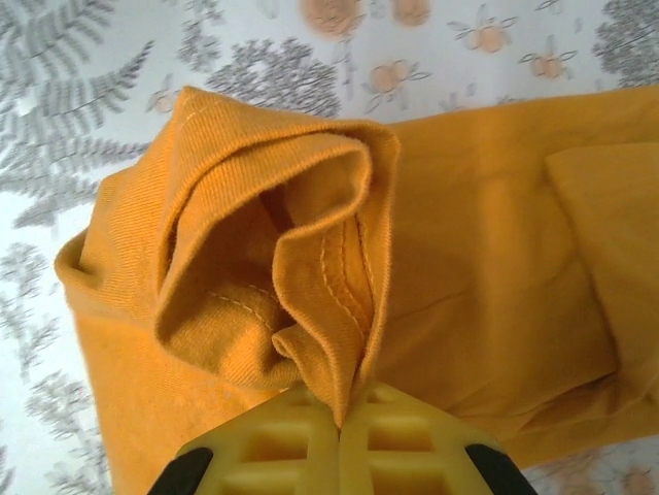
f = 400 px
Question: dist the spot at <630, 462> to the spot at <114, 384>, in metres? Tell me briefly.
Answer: Straight line: 0.266 m.

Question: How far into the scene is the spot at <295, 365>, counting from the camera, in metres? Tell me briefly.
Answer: 0.079 m from the camera.

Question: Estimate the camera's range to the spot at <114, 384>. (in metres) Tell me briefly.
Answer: Estimated at 0.118 m.

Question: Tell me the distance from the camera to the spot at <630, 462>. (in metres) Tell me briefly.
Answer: 0.223 m or so.

